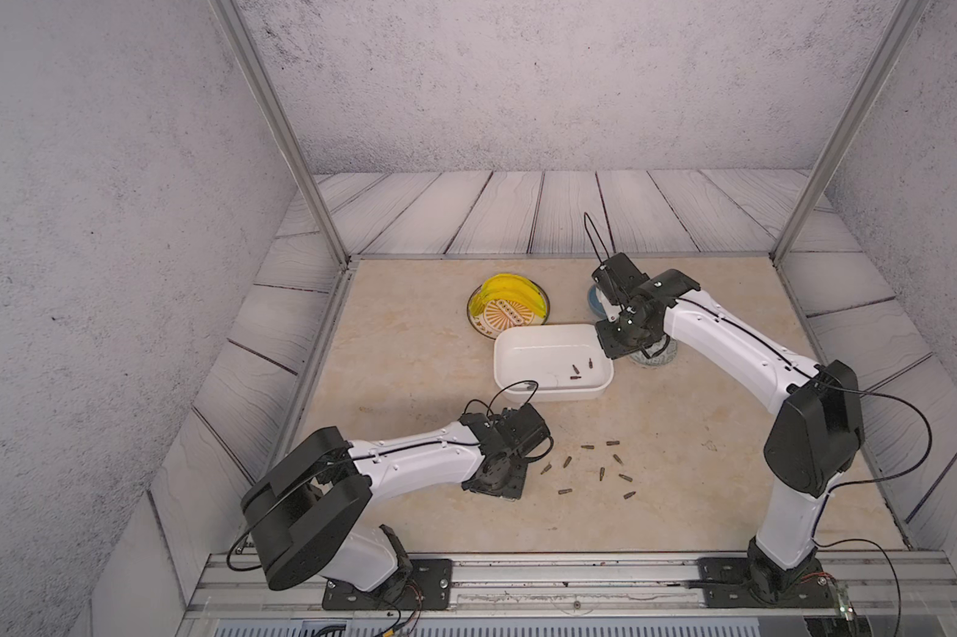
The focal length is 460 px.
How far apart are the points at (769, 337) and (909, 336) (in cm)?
26.4
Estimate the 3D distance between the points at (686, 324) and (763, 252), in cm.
81.9
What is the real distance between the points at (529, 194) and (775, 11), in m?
0.60
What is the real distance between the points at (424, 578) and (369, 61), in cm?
93.1
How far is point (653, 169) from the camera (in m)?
1.08
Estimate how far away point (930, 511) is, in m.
0.80
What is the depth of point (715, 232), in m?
1.22
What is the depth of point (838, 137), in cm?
98.8
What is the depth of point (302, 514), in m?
0.43
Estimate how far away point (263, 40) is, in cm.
85.6
